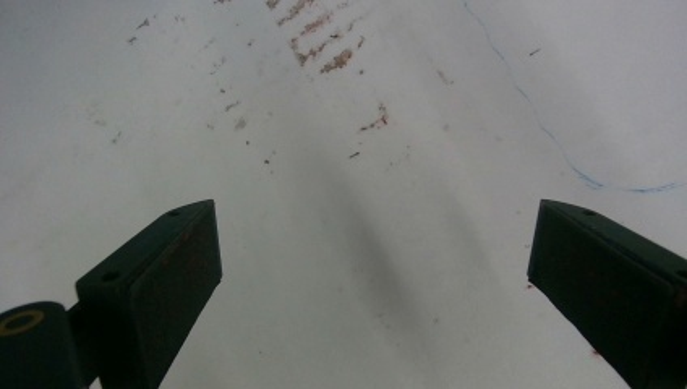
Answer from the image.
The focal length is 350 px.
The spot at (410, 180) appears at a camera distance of 6.1in.
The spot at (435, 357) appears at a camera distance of 5.8in.
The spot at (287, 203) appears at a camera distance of 6.4in.
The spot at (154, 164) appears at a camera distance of 6.9in.
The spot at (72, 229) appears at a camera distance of 7.1in.
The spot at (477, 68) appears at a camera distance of 6.0in.
